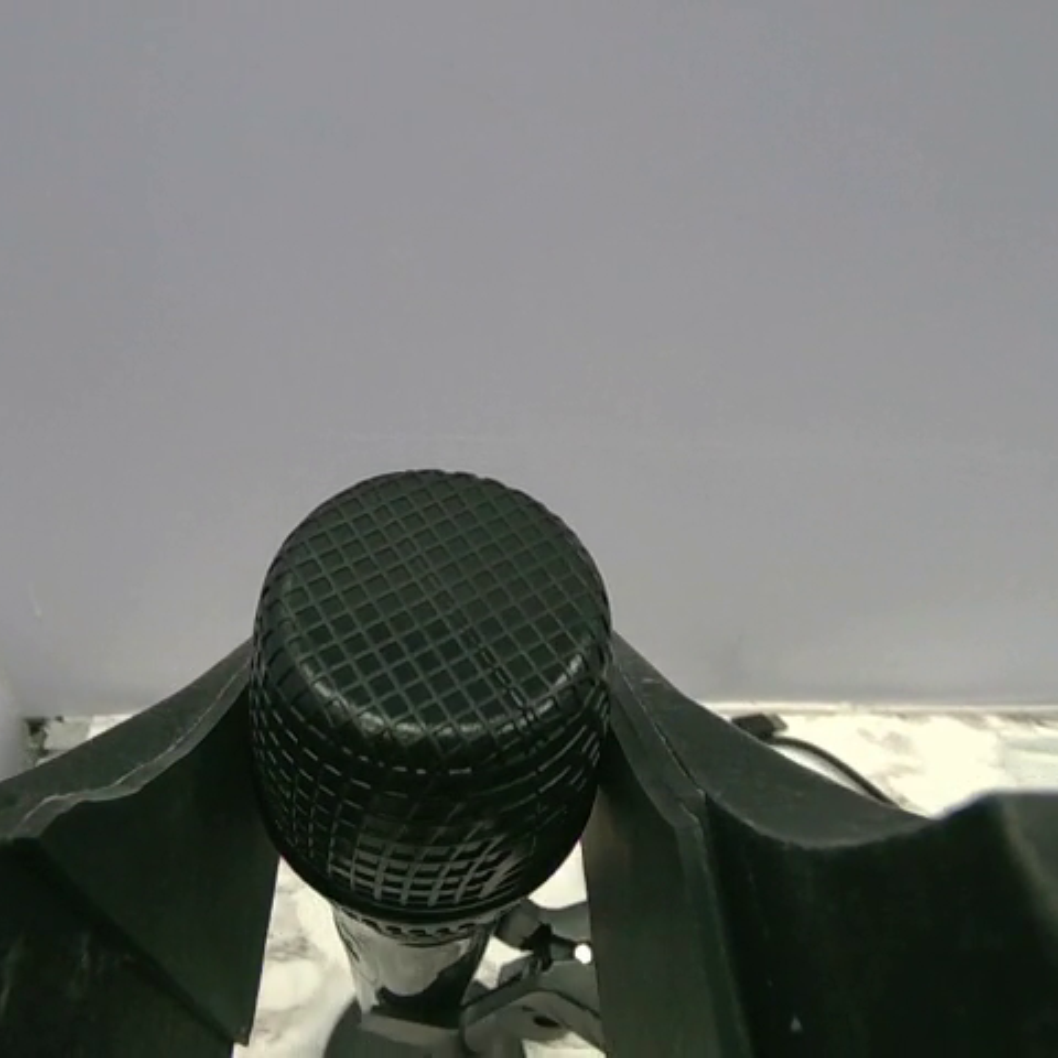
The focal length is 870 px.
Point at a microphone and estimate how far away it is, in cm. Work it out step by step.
Position in the image: (428, 662)
Opposite edges: (253, 741), (598, 757)
Size in the image = √((598 − 253)² + (757 − 741)²) = 345 px
Actual size ≈ 4.1 cm
Distance = focal length × actual size ÷ size in the image = 870 × 4.1 ÷ 345 = 10.3 cm
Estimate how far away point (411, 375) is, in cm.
45.6
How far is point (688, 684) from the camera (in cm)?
65.3
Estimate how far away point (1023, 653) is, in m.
0.653
